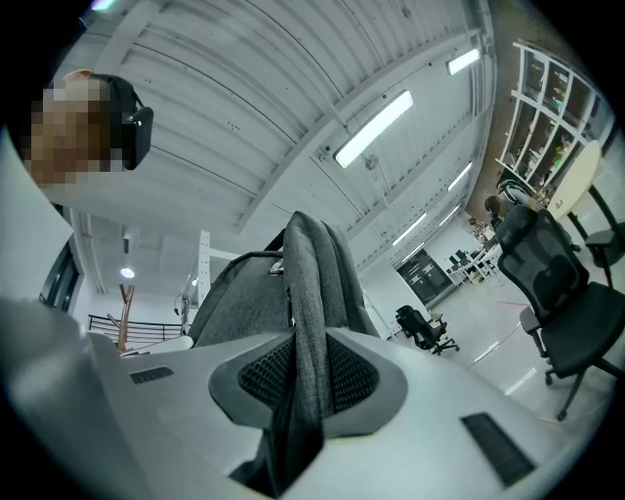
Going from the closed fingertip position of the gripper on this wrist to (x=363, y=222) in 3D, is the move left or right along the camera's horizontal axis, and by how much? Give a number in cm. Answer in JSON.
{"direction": "right", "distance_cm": 100.8}

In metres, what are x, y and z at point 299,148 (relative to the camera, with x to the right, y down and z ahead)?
(-0.141, -1.015, 1.299)

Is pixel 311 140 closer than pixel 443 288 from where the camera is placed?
Yes

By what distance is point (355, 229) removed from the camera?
2873 mm

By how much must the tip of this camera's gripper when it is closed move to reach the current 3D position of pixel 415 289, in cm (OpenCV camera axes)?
(391.7, 144.2, 480.5)

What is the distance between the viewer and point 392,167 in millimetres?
2237

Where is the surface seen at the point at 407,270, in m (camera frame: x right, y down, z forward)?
(3.772, 0.818, 5.305)

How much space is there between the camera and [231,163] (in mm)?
1152

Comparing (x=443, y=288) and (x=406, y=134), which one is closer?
(x=406, y=134)

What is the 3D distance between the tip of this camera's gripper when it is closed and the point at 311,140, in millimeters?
1568

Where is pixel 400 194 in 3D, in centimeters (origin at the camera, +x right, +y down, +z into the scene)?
(178.1, -113.9, 265.1)

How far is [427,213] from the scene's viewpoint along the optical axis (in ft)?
11.377

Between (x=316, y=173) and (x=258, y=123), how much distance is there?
873 millimetres

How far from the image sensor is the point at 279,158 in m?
1.358

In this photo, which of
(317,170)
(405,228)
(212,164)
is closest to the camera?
(212,164)

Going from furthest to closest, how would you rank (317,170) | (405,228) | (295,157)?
(405,228), (317,170), (295,157)

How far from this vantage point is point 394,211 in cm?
296.9

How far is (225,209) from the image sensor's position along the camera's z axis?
4.601 ft

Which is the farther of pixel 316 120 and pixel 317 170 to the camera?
pixel 317 170

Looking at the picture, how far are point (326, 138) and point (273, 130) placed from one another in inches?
23.52

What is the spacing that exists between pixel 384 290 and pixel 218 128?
17.761 feet

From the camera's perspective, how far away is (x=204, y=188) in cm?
115.4

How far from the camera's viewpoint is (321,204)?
2095 mm

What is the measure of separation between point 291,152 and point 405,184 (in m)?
2.439

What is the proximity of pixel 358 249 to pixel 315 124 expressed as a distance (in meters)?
2.702

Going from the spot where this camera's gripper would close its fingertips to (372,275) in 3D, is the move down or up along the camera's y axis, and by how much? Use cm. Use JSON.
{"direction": "down", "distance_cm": 84.5}

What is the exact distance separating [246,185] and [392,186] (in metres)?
2.629
